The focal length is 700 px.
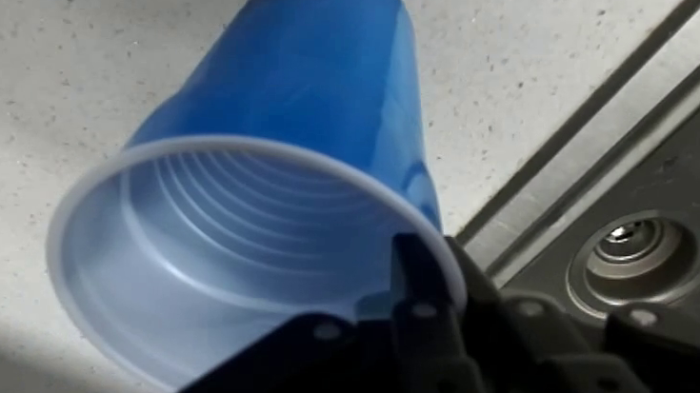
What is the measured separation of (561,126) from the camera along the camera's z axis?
0.337 metres

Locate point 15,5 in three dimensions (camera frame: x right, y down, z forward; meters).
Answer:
(-0.144, -0.082, 0.291)

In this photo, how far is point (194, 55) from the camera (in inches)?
12.14

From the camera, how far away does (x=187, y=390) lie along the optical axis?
0.335 ft

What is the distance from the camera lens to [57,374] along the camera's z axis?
0.433 m

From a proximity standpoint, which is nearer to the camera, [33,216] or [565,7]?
[565,7]

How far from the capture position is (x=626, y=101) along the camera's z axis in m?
0.329

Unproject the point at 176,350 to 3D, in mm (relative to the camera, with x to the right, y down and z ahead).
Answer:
(-45, 40, 178)

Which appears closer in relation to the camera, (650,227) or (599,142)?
(599,142)

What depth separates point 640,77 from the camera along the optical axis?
32.2 centimetres

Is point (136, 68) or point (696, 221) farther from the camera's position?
point (696, 221)

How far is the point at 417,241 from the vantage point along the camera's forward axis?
15.0 centimetres

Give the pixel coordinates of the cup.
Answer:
(309, 72)

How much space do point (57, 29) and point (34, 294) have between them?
6.67 inches

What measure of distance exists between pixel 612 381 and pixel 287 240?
0.399ft

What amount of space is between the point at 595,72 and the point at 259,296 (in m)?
0.203

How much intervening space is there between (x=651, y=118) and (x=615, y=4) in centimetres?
6.2

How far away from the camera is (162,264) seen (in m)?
0.185
